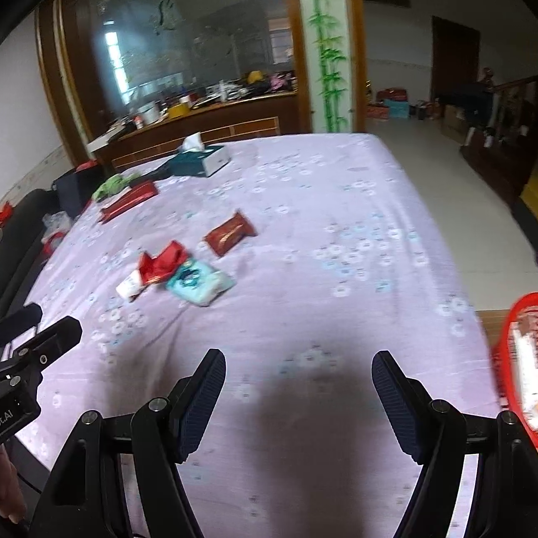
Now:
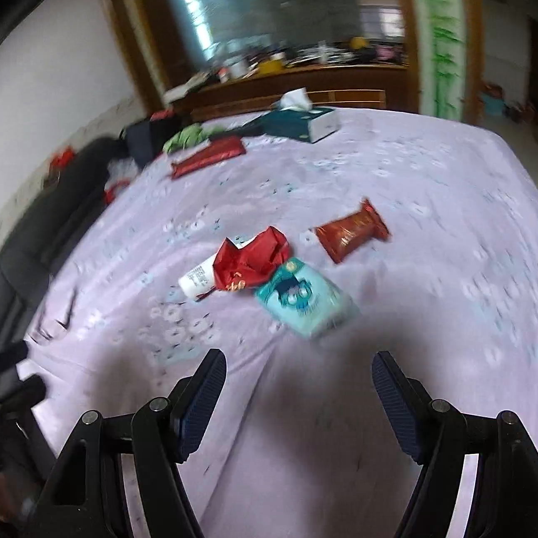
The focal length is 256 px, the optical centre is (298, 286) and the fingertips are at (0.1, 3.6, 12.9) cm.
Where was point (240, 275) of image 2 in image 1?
[155, 274]
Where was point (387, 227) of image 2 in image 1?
[254, 226]
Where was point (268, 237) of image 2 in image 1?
[172, 248]
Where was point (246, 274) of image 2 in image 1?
[159, 274]
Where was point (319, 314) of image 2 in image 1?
[205, 286]
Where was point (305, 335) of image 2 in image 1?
[196, 300]
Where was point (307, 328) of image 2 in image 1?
[197, 296]
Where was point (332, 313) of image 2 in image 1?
[213, 283]
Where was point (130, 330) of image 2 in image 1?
[86, 334]
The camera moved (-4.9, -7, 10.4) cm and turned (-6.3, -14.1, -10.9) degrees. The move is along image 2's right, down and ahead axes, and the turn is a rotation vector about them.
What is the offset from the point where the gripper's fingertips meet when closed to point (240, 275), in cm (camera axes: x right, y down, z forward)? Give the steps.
Match in image 1: (155, 274)
Lens distortion: too large to triangulate
Depth by eye ~ 22.5 cm
Right of the camera = (x - centre x) * depth / focal length = (240 - 298) * 22.5 / 256 = -5.1 cm
Down from the camera = (y - centre y) * depth / focal length = (275 - 286) * 22.5 / 256 = -1.0 cm
Offset = (right, down, depth) - fingertips = (-5.1, -1.0, 22.5) - (0.1, 3.6, 12.9) = (-5.2, -4.6, 9.6) cm
Would the fingertips close on that exact spot? no
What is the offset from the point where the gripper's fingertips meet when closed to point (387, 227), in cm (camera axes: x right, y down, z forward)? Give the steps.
Match in image 1: (254, 226)
Lens distortion: too large to triangulate
Depth by eye ~ 25.1 cm
Right of the camera ~ 9.2 cm
Down from the camera ~ -6.1 cm
Offset = (right, down, depth) - fingertips = (9.2, -6.1, 25.1) - (0.1, 3.6, 12.9) = (9.1, -9.7, 12.2) cm
Would the fingertips close on that exact spot? no
